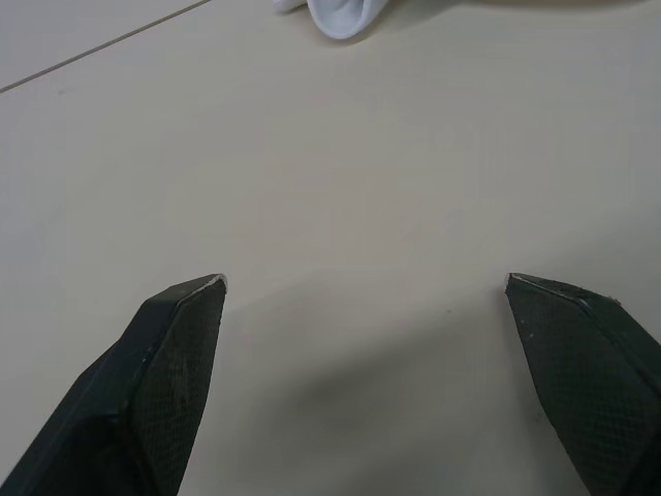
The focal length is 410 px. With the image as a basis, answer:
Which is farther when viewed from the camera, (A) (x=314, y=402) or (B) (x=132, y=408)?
(A) (x=314, y=402)

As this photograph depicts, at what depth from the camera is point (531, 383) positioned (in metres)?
0.098

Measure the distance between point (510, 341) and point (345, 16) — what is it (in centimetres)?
16.9

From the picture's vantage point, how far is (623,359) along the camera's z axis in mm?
61

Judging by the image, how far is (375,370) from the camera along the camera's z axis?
0.108 meters

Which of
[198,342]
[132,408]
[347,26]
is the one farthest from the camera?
[347,26]

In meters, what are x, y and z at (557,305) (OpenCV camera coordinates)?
(0.044, 0.011, 0.079)

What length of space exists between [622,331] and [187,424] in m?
0.075

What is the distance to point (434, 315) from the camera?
0.371ft

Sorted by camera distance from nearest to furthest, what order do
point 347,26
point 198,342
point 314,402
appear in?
1. point 198,342
2. point 314,402
3. point 347,26

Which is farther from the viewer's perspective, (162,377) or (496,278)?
(496,278)

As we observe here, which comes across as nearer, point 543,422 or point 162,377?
point 162,377

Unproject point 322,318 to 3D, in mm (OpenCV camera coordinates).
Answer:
(-2, 21, 118)

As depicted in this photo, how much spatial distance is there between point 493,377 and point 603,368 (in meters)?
0.038

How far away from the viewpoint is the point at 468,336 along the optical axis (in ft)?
0.354

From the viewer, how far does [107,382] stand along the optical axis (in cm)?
5.8

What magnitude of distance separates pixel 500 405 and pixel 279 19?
21.5cm

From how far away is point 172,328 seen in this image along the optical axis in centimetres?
6.8

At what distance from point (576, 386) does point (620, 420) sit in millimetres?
11

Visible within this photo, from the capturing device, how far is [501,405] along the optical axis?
0.096 m

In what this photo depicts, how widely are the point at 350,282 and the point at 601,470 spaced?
0.074m

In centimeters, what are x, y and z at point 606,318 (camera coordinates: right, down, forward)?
(4.6, 1.2, 6.8)

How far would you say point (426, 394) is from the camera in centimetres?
10.2
